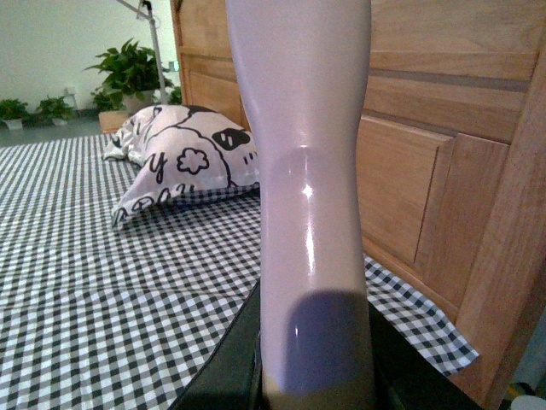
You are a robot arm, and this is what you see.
Query: Please estimate how far the white handle near (307, 172) lies from the spot at pixel (468, 186). Give it in inches. Roughly is fine. Number only.
Result: 17
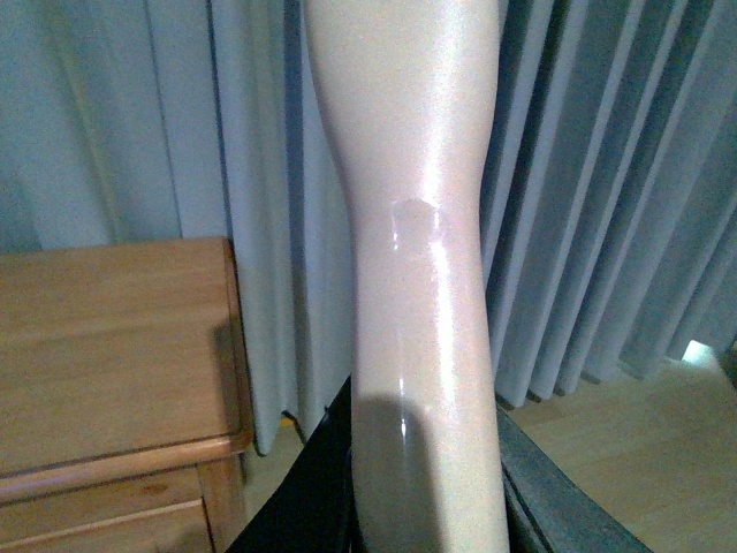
Query: Please estimate how far the spot at pixel (219, 152) lies from the brush near (422, 229). Give it in inches. Roughly is fine. Number only.
Result: 26
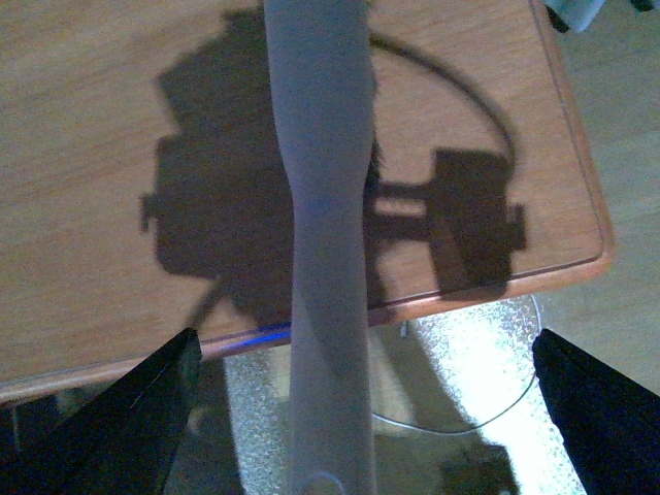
Query: Please estimate how far the handle near (320, 207) lies from the spot at pixel (26, 29). Give it in inches. Roughly is fine. Number only.
Result: 9
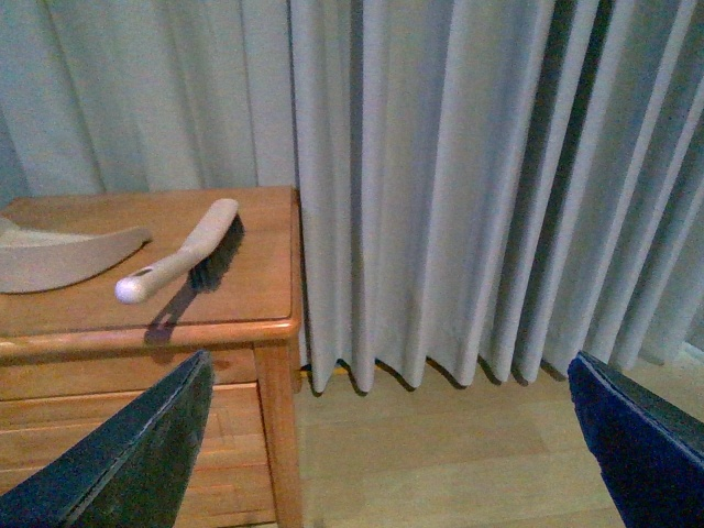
Query: Please estimate how far the brush near (182, 259) lies from the spot at pixel (490, 177). Give it in inches. Roughly is fine. Number only.
Result: 24
